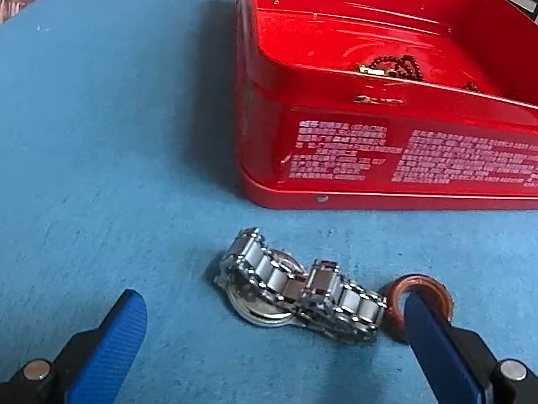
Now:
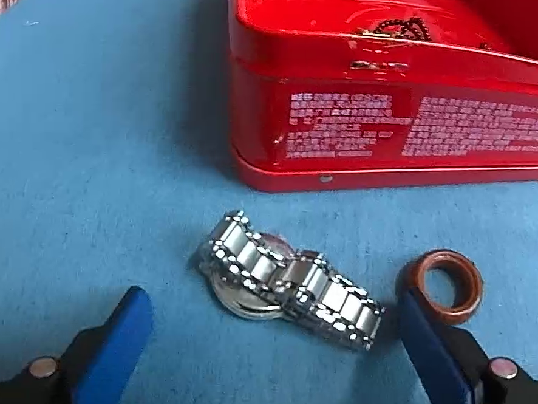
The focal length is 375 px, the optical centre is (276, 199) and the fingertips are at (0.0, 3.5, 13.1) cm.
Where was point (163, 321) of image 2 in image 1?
[168, 323]
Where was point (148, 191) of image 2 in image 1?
[156, 202]
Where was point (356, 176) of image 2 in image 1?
[349, 198]
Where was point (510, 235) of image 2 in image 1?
[487, 258]
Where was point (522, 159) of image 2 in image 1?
[500, 189]
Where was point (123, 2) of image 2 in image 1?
[129, 18]
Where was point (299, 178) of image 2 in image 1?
[299, 197]
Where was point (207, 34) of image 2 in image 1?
[213, 57]
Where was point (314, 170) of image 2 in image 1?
[313, 190]
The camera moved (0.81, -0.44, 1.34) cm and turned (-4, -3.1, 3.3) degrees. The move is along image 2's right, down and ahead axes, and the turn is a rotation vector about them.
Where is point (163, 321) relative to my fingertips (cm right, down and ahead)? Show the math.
Match in image 1: (168, 323)
Lens distortion: large, but it mostly cancels out here
Without the rotation = (168, 323) rotated by (4, 3.1, -3.3) degrees = (198, 298)
Parallax in x = 198 - 163 = 35 px
Pixels from centre = 198 - 276 = -78 px
Depth = (focal length * move right - pixels from centre * move ahead) / parallax = (375 * 0.81 - (-78) * 1.34) / 35 = (303.75 - (-104.52)) / 35 = 408.27 / 35 = 11.7 cm
Right of the camera ~ -3.8 cm
Down from the camera ~ 4.1 cm
Offset = (right, down, depth) - fingertips = (-3.8, 4.1, 11.7) - (0.0, 3.5, 13.1) = (-3.8, 0.6, -1.4) cm
Is that point where the fingertips would close? maybe
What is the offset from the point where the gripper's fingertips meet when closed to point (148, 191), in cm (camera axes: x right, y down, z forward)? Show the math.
Match in image 1: (156, 202)
Lens distortion: small
Without the rotation = (156, 202) rotated by (4, 3.1, -3.3) degrees = (177, 182)
Parallax in x = 177 - 148 = 29 px
Pixels from centre = 177 - 276 = -99 px
Depth = (focal length * move right - pixels from centre * move ahead) / parallax = (375 * 0.81 - (-99) * 1.34) / 29 = (303.75 - (-132.66)) / 29 = 436.41 / 29 = 15.0 cm
Right of the camera ~ -5.4 cm
Down from the camera ~ -0.3 cm
Offset = (right, down, depth) - fingertips = (-5.4, -0.3, 15.0) - (0.0, 3.5, 13.1) = (-5.4, -3.8, 1.9) cm
Is that point where the fingertips would close? no
